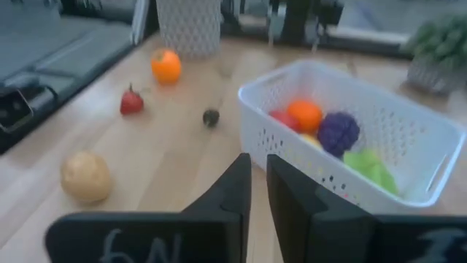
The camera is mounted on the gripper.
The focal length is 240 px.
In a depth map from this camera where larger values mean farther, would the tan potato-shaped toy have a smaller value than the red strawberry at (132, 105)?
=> Yes.
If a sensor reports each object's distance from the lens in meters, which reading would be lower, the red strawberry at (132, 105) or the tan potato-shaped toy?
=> The tan potato-shaped toy.
